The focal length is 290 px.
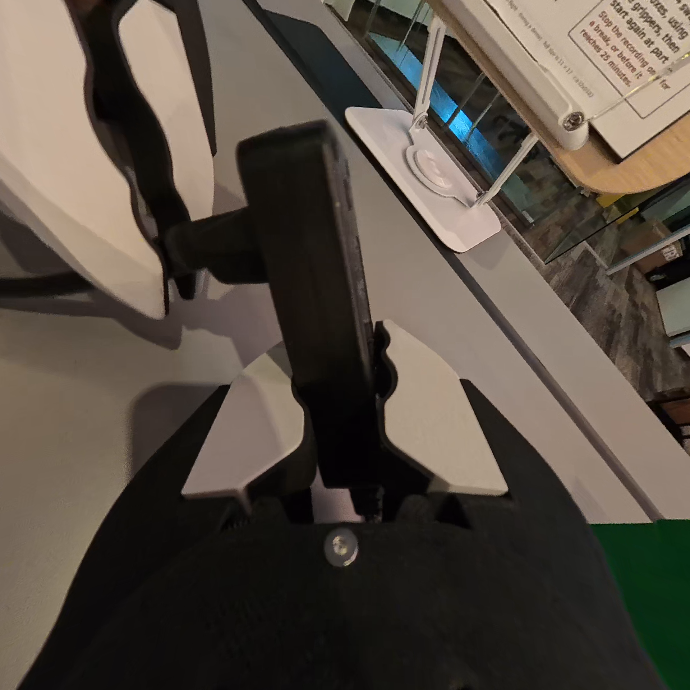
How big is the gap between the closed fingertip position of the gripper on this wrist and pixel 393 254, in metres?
0.166

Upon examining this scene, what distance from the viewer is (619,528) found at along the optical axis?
0.221 metres

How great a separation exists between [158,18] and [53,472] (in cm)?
17.0

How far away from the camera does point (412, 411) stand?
0.083 meters

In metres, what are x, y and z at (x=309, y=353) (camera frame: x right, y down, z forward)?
(-0.011, 0.002, 0.086)

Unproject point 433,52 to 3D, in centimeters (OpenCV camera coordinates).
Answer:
(9.2, -30.7, 30.3)

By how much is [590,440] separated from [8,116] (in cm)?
43.8

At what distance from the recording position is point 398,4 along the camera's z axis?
318.5cm

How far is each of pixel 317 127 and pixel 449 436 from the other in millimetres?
84

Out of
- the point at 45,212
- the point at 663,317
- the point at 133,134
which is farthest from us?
the point at 663,317

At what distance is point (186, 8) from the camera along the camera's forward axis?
10.0 cm

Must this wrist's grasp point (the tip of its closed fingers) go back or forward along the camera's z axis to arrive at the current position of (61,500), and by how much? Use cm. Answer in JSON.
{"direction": "back", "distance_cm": 2.8}

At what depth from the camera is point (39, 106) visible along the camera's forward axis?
0.067 metres

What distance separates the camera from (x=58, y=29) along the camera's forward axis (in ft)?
0.225

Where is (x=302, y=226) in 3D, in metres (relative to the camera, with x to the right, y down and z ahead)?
(-0.010, -0.029, 0.071)

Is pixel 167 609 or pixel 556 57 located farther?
pixel 556 57

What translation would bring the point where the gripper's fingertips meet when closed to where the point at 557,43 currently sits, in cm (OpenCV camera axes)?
(15.6, -21.3, 6.5)

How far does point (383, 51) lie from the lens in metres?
2.617

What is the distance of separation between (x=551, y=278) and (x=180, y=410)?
2.790 meters

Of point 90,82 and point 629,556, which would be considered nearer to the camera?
point 90,82

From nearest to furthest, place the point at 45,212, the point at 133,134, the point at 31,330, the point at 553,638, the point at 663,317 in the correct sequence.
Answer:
the point at 553,638
the point at 45,212
the point at 133,134
the point at 31,330
the point at 663,317

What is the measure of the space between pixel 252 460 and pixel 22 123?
0.093m

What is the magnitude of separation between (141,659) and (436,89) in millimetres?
3913

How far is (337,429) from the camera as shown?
9.6 centimetres

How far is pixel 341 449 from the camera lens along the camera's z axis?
9.9 centimetres

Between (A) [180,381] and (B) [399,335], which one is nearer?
(B) [399,335]

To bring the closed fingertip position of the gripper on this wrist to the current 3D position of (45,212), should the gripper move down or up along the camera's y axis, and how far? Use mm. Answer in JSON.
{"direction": "up", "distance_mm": 27}
